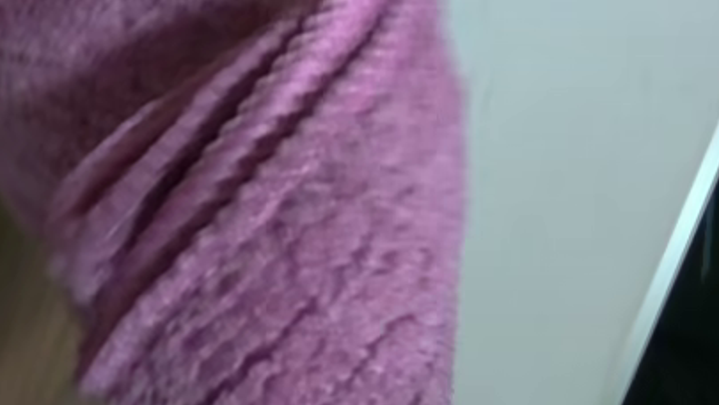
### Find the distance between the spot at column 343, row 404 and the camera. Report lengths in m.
0.07 metres

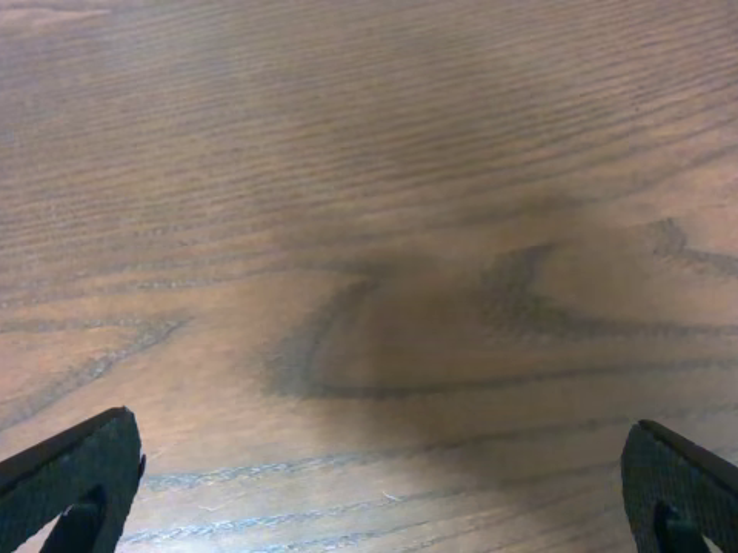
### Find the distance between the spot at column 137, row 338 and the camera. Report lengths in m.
0.21 metres

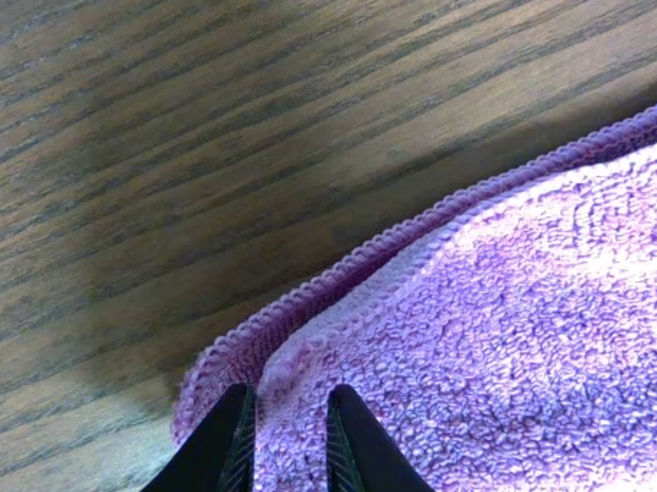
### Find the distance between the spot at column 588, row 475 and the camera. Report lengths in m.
0.11 metres

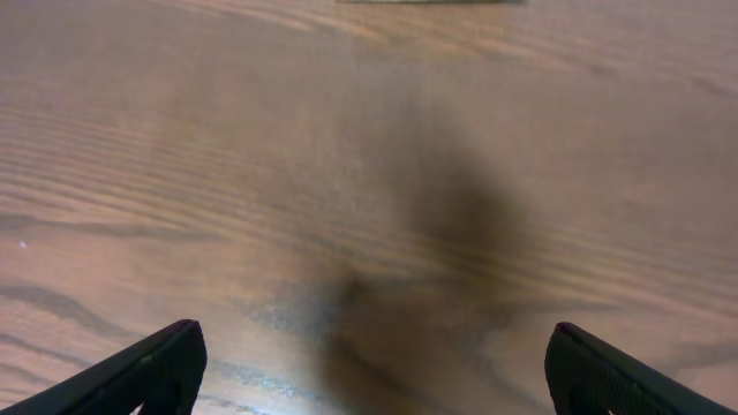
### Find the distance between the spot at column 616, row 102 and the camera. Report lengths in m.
0.28 metres

